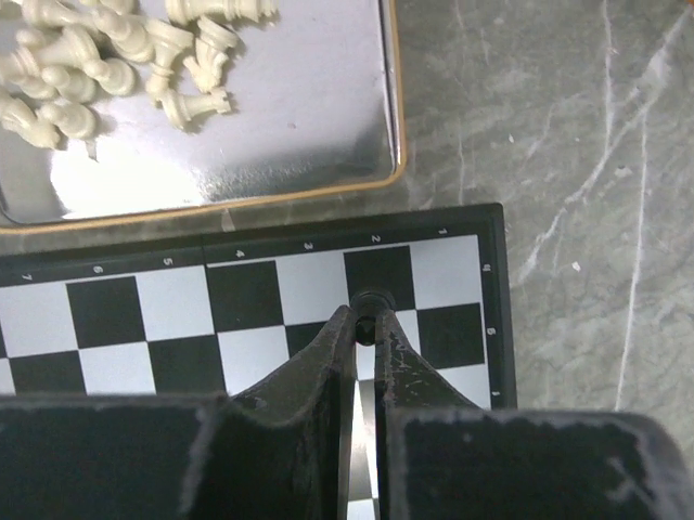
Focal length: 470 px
range to the silver tray seen at (x=288, y=130): 23 cm.
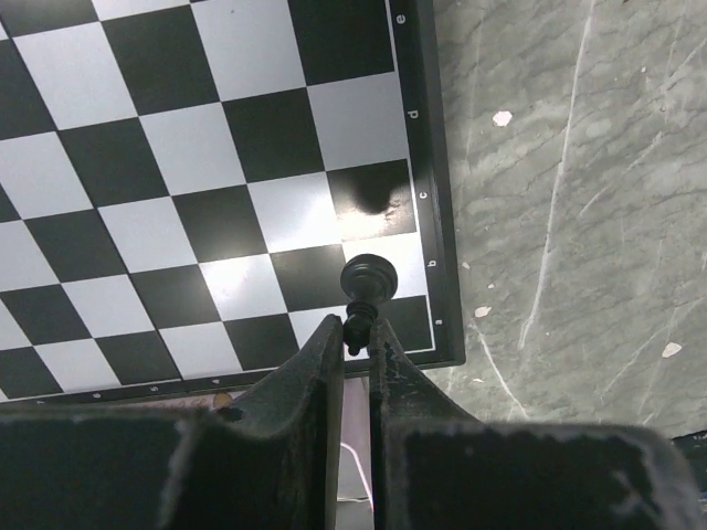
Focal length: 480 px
range to the spot at (x=198, y=176): 19 cm.
